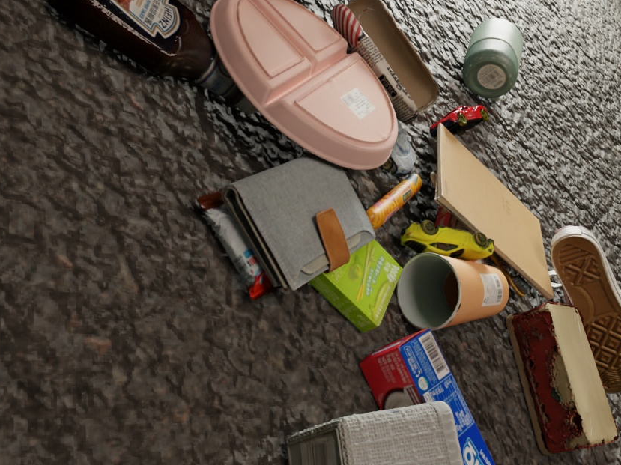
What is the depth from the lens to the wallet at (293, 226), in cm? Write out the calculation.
Opposite edges: (273, 167), (330, 270)
Physical span parallel to the image plane ≈ 10.4 cm
Span in pixels = √((330 − 273)² + (270 − 167)²) = 118 px
Focal length ≈ 690 px
Distance from the camera = focal length × physical span ÷ span in pixels = 690 × 10.4 ÷ 118 = 60.8 cm
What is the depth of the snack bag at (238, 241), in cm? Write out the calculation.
Opposite edges: (206, 194), (264, 295)
Physical span parallel to the image plane ≈ 9.8 cm
Span in pixels = √((264 − 206)² + (295 − 194)²) = 116 px
Distance from the camera = focal length × physical span ÷ span in pixels = 690 × 9.8 ÷ 116 = 58.3 cm
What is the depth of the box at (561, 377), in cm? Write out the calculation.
Opposite edges: (542, 303), (581, 448)
Physical span parallel to the image plane ≈ 17.7 cm
Span in pixels = √((581 − 542)² + (448 − 303)²) = 150 px
Distance from the camera = focal length × physical span ÷ span in pixels = 690 × 17.7 ÷ 150 = 81.4 cm
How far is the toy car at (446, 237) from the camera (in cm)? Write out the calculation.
Opposite edges: (402, 232), (494, 248)
Physical span parallel to the image plane ≈ 10.2 cm
Span in pixels = √((494 − 402)² + (248 − 232)²) = 93 px
Distance from the camera = focal length × physical span ÷ span in pixels = 690 × 10.2 ÷ 93 = 75.7 cm
